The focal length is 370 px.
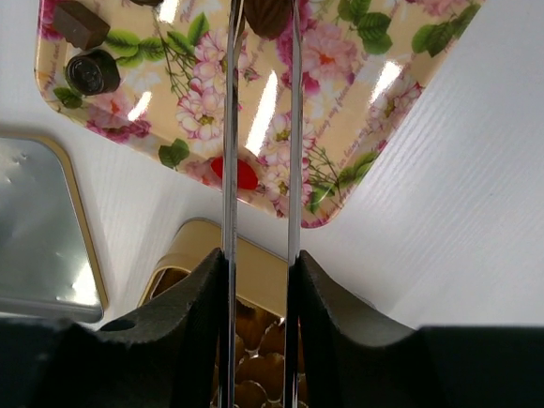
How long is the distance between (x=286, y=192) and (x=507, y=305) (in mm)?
196

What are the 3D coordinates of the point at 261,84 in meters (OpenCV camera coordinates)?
(-0.007, -0.072, 0.224)

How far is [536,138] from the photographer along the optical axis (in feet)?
0.724

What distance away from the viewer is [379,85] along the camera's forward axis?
0.708 feet

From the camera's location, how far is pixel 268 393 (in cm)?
29.8

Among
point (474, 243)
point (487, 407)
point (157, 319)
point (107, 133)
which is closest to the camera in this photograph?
point (487, 407)

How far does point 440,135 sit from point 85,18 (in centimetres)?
22.0

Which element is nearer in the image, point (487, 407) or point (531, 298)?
point (487, 407)

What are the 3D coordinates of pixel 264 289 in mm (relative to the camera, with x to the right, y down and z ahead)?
(-6, 59, 253)

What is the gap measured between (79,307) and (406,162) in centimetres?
32.4

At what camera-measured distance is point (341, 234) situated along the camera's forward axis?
0.273 meters

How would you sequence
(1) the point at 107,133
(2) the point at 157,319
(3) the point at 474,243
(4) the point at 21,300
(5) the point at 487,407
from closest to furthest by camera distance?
(5) the point at 487,407
(2) the point at 157,319
(1) the point at 107,133
(3) the point at 474,243
(4) the point at 21,300

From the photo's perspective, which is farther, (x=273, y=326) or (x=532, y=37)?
(x=273, y=326)

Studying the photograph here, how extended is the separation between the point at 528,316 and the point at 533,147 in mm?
145

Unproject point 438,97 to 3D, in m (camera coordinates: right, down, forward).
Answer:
(0.098, -0.063, 0.216)

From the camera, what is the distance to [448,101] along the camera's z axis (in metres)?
0.217

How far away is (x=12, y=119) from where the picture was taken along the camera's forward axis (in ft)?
0.856

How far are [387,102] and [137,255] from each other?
22.9 centimetres

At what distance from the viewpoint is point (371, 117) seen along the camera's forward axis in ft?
0.740

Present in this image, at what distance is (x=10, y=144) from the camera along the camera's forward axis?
26.9cm

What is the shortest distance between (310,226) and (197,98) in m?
0.112

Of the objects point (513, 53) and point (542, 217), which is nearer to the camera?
point (513, 53)

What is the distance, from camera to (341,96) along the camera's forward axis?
0.726 ft
